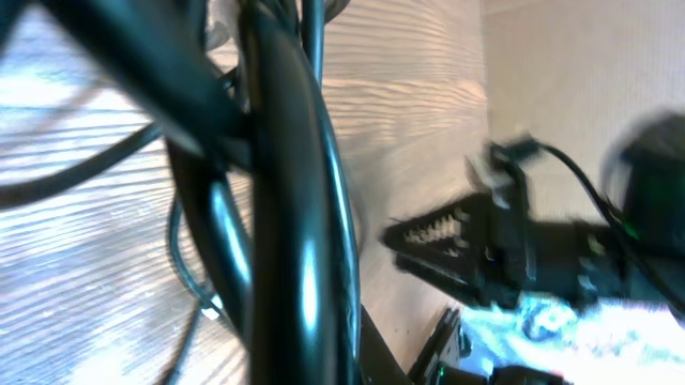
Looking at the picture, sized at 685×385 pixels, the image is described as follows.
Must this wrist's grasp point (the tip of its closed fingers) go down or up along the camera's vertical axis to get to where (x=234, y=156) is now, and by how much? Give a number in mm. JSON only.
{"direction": "up", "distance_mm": 40}

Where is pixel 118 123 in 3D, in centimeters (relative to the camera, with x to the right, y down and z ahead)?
(-10.9, -3.4, 16.6)

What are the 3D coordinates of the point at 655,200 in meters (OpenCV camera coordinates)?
(0.176, 0.004, 0.194)

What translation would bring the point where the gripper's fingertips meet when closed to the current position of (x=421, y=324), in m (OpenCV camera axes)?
(0.109, 0.150, 0.389)

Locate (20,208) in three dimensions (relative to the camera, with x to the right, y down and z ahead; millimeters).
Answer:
(-129, 6, 137)

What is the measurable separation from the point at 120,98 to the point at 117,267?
0.082 m

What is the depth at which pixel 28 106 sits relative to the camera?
139mm

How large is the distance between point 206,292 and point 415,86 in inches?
14.86

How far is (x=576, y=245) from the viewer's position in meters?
0.227

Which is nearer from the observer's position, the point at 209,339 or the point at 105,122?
the point at 105,122

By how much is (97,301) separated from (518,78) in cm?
88.0

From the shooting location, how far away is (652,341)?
2.620 feet

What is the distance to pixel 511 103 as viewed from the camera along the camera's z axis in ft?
2.687

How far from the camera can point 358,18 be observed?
34.8cm

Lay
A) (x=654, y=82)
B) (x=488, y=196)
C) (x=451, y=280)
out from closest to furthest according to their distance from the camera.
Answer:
(x=488, y=196) < (x=451, y=280) < (x=654, y=82)

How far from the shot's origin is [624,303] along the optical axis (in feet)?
0.733

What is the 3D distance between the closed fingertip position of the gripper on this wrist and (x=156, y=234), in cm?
13.1

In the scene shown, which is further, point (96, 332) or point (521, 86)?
point (521, 86)

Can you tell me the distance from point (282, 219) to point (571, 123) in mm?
894

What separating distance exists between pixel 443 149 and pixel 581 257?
362mm

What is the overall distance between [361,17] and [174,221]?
0.276 metres

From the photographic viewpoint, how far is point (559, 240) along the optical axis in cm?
23.2

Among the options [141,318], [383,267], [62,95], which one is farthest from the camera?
[383,267]

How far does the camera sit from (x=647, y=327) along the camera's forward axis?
79.7 cm

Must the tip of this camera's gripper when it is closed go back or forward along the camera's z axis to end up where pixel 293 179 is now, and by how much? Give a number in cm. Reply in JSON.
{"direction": "back", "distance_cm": 4.1}

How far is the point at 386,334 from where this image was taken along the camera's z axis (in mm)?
399

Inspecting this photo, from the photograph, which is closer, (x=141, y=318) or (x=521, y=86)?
(x=141, y=318)
